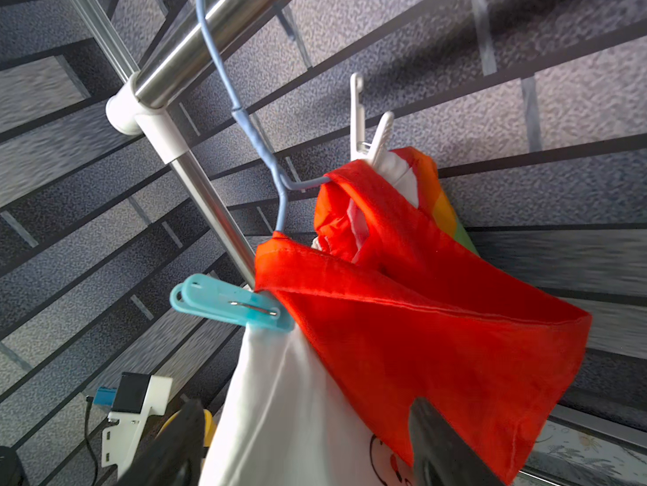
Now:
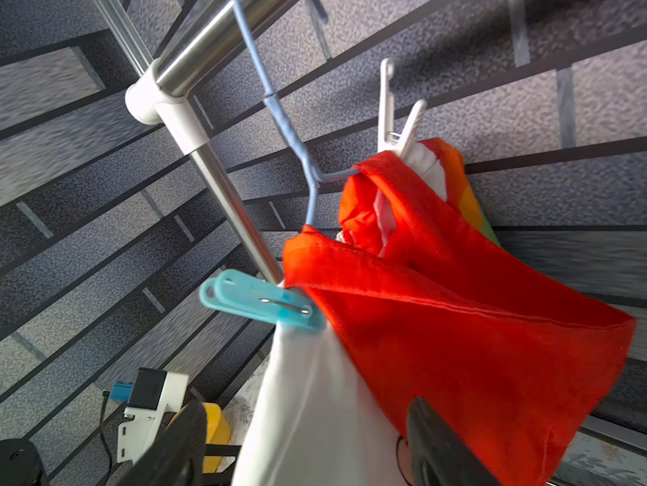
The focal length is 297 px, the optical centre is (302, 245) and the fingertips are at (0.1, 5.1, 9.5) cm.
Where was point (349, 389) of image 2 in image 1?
[317, 387]
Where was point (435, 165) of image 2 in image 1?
[407, 173]
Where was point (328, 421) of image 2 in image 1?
[296, 419]
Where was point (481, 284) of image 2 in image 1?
[449, 283]
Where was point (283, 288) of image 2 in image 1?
[252, 291]
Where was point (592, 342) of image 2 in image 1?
[551, 337]
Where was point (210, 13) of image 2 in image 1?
[183, 31]
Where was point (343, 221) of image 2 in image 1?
[318, 227]
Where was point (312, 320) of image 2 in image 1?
[280, 322]
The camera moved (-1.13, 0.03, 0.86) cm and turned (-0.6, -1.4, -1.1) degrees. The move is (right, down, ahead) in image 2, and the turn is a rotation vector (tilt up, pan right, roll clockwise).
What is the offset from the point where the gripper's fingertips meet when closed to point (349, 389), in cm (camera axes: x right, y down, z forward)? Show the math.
In image 1: (317, 387)
Lens distortion: small
With the camera's turn undone = (317, 387) rotated by (0.6, 1.4, 1.1) degrees = (322, 384)
Shift in x = 322 - 349 = -27 px
Pixels from centre = 322 - 302 = 20 px
Depth = (focal length * move right - pixels from centre * move ahead) / shift = (297 * (-1.13) - 20 * 0.86) / (-27) = (-335.61 - 17.2) / (-27) = -352.81 / (-27) = 13.1 cm
Right of the camera ≈ 2.1 cm
Down from the camera ≈ 5.9 cm
Offset = (right, down, depth) - fingertips = (2.1, 5.9, 13.1) - (0.1, 5.1, 9.5) = (2.0, 0.8, 3.6) cm
If I closed now, would that point be between the fingertips? no
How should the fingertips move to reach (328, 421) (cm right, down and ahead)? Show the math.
In image 1: (296, 419)
Lens distortion: small
With the camera's turn undone = (296, 419) rotated by (0.6, 1.4, 1.1) degrees = (300, 415)
Shift in x = 300 - 328 = -28 px
Pixels from centre = 300 - 302 = -2 px
Depth = (focal length * move right - pixels from centre * move ahead) / shift = (297 * (-1.13) - (-2) * 0.86) / (-28) = (-335.61 - (-1.72)) / (-28) = -333.89 / (-28) = 11.9 cm
Right of the camera ≈ 1.1 cm
Down from the camera ≈ 6.6 cm
Offset = (right, down, depth) - fingertips = (1.1, 6.6, 11.9) - (0.1, 5.1, 9.5) = (1.0, 1.5, 2.4) cm
If I closed now, would that point be between the fingertips? no
